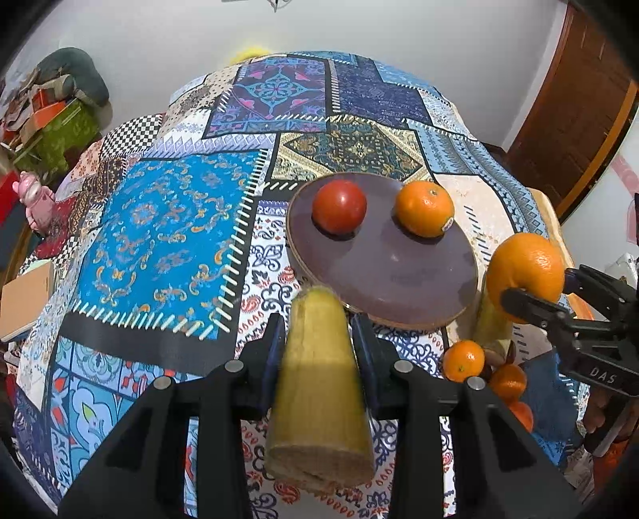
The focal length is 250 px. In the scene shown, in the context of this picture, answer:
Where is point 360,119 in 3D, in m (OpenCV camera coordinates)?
(0.067, -0.228, 0.356)

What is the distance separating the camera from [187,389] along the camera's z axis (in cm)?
6.6

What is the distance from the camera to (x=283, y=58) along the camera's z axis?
0.408 metres

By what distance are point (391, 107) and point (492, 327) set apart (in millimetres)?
421

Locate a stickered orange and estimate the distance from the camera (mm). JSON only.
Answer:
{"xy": [425, 208], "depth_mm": 217}

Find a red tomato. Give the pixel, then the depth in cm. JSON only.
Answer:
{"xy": [338, 206], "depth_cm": 20.1}

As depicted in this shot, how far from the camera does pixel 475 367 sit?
0.469 feet

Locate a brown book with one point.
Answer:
(24, 296)

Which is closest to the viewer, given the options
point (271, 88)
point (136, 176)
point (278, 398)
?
point (278, 398)

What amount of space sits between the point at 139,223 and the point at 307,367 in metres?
0.239

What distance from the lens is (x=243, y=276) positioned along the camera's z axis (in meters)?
0.193

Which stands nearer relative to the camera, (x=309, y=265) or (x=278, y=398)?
(x=278, y=398)

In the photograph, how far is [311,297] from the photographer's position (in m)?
0.130

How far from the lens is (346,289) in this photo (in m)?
0.182

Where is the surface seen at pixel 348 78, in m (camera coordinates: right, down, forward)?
(0.060, -0.382, 0.420)

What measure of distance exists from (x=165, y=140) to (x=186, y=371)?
350mm

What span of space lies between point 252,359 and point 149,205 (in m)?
0.244

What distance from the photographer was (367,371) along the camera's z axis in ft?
0.268

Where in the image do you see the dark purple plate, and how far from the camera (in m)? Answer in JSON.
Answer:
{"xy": [399, 276], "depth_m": 0.208}

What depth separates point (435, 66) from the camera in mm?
1045

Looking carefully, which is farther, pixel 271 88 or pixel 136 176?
pixel 271 88
